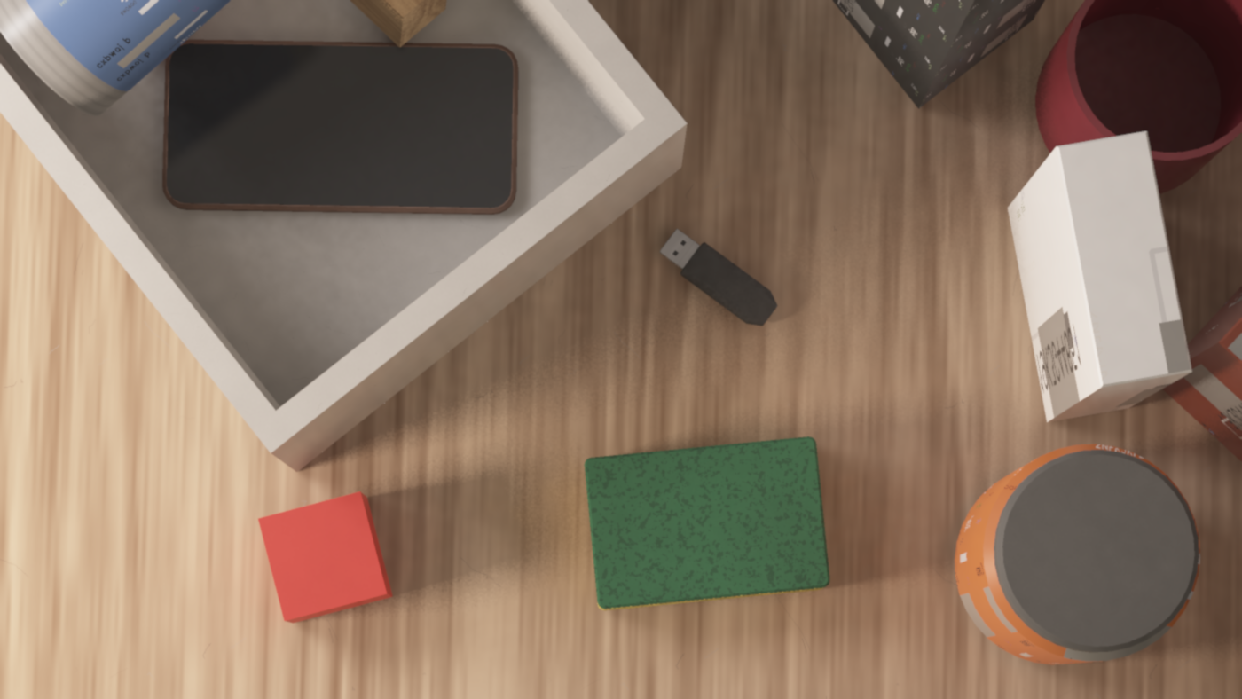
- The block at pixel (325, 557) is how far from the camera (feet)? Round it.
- approximately 5 feet
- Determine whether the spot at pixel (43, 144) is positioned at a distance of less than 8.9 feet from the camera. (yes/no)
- yes
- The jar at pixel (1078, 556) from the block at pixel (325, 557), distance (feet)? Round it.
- approximately 1 foot
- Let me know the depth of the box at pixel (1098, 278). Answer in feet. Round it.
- approximately 5 feet
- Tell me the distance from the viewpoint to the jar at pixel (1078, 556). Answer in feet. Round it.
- approximately 5 feet
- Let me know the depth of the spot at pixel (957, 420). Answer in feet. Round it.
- approximately 5 feet
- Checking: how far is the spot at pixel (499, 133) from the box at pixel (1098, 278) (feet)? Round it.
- approximately 1 foot
